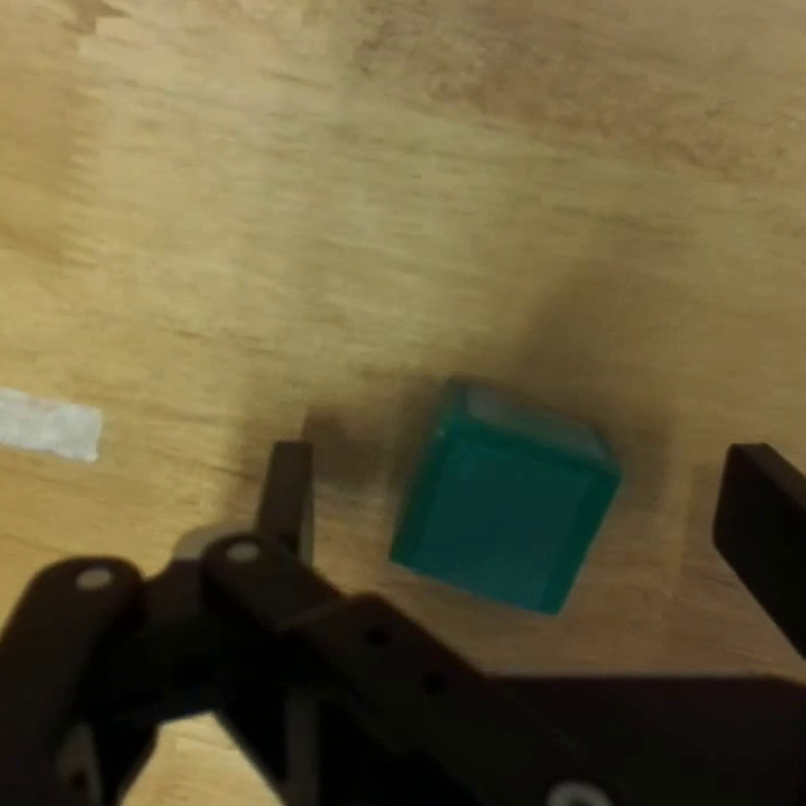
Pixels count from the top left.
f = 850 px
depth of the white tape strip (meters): 0.19
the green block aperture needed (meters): 0.03
